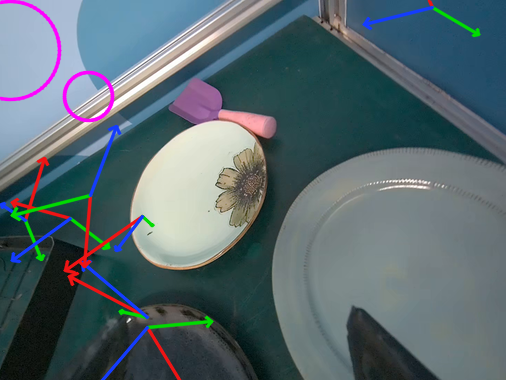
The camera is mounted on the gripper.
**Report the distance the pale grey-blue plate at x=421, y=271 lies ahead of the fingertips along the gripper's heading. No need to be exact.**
roughly 0.08 meters

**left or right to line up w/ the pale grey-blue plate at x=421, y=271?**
right

